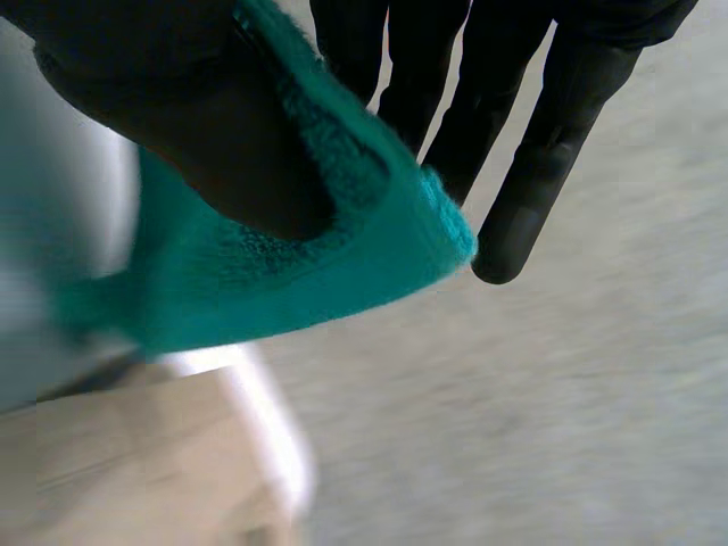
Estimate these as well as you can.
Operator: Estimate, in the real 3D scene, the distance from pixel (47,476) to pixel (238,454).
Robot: 14.2 cm or so.
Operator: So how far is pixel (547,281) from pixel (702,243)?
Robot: The distance is about 19.1 cm.
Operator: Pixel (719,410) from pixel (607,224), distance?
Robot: roughly 28.3 cm
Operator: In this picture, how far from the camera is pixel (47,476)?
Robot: Somewhere near 19.6 cm.
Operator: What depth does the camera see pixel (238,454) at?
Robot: Close to 32.1 cm.
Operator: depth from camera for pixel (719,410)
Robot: I'd say 57.1 cm.
